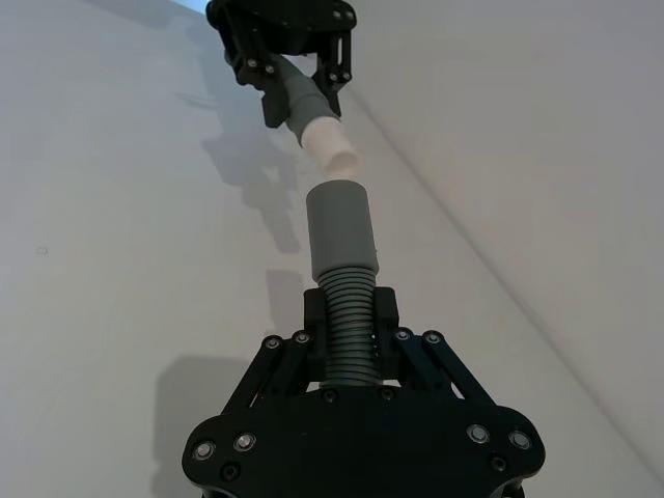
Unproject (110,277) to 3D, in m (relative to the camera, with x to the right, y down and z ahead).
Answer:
(-0.131, 0.017, 0.237)

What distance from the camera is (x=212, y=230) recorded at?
295 mm

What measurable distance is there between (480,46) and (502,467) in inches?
20.08

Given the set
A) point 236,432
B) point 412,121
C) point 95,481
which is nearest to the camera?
point 236,432

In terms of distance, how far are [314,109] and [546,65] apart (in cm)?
33.5

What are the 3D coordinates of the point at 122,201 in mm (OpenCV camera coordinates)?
(-148, -33, 284)

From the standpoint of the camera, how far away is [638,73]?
353mm

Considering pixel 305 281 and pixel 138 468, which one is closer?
pixel 138 468

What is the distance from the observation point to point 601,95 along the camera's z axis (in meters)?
0.378

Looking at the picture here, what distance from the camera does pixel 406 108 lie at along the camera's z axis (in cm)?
59.8

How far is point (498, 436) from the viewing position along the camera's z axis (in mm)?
104

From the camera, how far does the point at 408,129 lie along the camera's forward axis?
0.598m

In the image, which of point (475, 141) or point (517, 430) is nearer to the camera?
point (517, 430)

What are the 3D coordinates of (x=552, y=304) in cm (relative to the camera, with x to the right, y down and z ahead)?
(22.5, 5.7, 41.8)

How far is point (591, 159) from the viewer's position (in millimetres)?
386

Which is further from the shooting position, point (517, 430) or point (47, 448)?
point (47, 448)

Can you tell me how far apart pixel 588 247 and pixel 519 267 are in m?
0.076

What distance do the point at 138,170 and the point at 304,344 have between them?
0.237m

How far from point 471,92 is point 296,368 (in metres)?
0.471

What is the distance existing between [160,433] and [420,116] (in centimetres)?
51.3

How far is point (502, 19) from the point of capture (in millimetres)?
464

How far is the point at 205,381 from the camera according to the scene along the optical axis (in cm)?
22.1

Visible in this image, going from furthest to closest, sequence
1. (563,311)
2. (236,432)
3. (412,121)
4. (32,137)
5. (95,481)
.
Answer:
(412,121), (563,311), (32,137), (95,481), (236,432)
